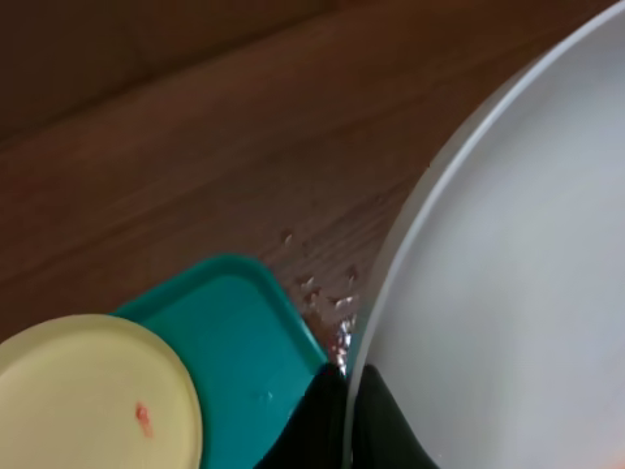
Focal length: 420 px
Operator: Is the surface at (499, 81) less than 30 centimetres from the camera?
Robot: no
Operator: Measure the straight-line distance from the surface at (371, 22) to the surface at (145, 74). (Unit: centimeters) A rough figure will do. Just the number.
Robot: 27
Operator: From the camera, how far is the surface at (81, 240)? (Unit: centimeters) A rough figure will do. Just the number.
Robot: 41
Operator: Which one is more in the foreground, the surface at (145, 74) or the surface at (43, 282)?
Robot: surface at (43, 282)
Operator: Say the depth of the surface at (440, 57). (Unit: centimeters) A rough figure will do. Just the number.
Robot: 48
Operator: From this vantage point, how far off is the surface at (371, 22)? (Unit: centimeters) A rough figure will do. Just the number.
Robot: 52
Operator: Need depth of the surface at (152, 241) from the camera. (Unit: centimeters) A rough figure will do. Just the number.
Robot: 40
